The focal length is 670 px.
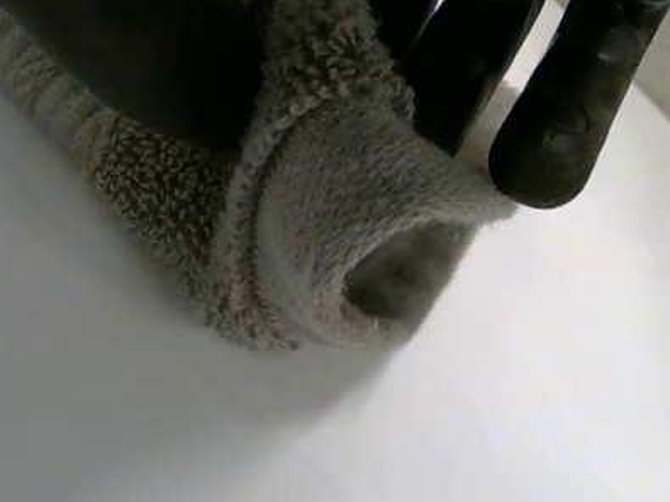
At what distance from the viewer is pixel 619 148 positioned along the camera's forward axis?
0.388 metres

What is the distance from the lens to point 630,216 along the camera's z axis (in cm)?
31.8

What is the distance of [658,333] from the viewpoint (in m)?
0.262

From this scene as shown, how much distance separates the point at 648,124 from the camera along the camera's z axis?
1.628ft

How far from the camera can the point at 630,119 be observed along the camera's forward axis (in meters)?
0.457
